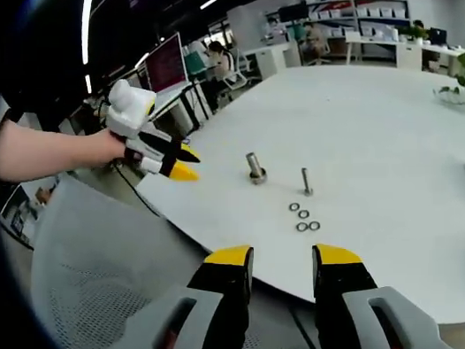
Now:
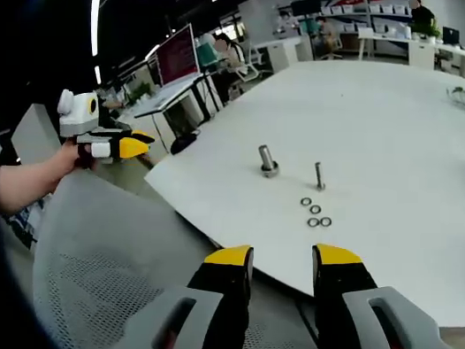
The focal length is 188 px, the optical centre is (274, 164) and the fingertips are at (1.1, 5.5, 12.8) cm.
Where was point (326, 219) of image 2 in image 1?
[315, 223]
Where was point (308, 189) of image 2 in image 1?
[295, 194]
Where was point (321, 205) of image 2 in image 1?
[309, 210]
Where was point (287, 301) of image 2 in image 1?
[282, 307]
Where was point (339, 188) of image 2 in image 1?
[327, 191]
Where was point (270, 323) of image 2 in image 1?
[266, 328]
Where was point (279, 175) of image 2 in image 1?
[267, 182]
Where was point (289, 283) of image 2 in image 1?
[284, 288]
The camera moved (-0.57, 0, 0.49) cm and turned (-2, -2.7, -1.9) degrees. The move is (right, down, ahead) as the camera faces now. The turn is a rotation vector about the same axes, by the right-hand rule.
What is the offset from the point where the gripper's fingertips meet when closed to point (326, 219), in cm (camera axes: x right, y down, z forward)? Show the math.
Match in image 1: (315, 223)
Lens distortion: small
With the camera's turn undone = (315, 223) rotated by (2, 2.7, 1.9) degrees = (322, 218)
Parallax in x = 322 - 326 = -4 px, too small to triangulate
Depth ≈ 27.9 cm
Right of the camera ≈ 8.2 cm
Down from the camera ≈ 8.7 cm
From the fingertips = (right, down, depth) - fingertips = (8.2, 8.7, 27.9) - (1.1, 5.5, 12.8) = (7.1, 3.2, 15.1) cm
Between the fingers? no
